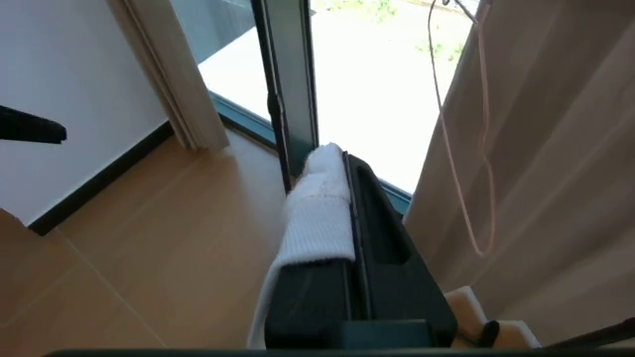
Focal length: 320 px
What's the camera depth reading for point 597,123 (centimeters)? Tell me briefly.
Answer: Roughly 48.5 cm.
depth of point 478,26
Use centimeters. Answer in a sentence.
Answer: It's roughly 49.2 cm from the lens.
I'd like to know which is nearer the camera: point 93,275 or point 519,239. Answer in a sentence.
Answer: It's point 519,239.
